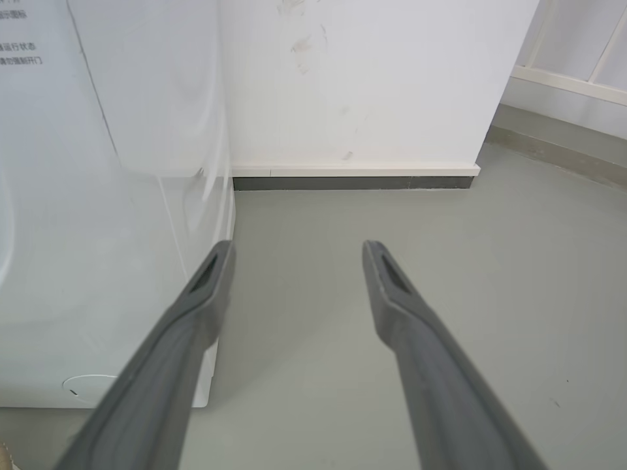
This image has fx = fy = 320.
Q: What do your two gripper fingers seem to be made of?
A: Grey plastic or rubber
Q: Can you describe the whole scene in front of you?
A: I see a plain grey floor with a glossy white appliance on the left, which has some printed Chinese text near its top. Behind the open floor is a white wall or panel with some scuff marks and a dark strip along its base. To the right, there is another pale wall with a ledge.
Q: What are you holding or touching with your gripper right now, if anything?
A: I don't appear to be holding anything, as the space between my fingers is empty.
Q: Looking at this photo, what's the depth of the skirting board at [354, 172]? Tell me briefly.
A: 86.4 centimetres.
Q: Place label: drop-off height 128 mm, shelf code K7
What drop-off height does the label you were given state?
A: 128 mm
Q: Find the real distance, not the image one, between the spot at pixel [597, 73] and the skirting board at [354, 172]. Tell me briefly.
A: roughly 97.9 centimetres
